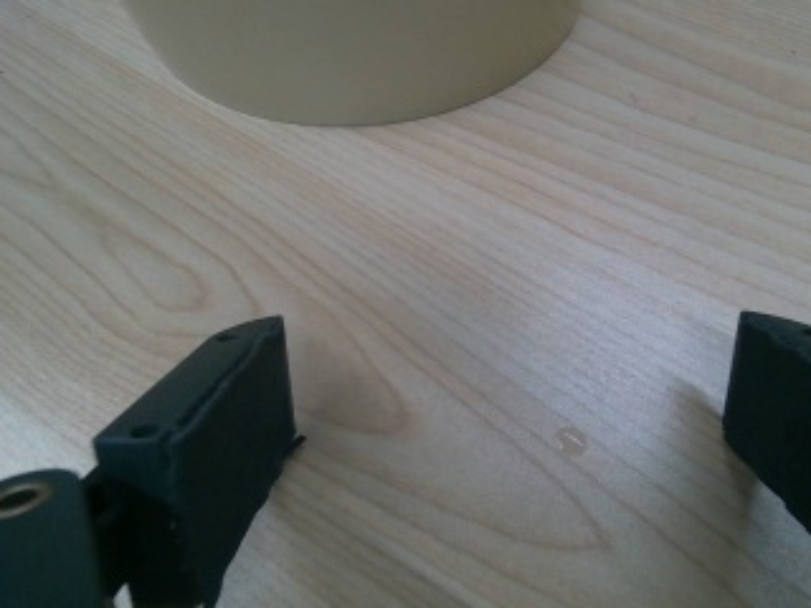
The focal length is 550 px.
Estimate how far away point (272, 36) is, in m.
0.117
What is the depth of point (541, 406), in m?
0.104
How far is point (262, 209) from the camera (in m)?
0.127
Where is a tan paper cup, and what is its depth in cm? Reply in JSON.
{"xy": [307, 62], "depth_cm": 12.2}
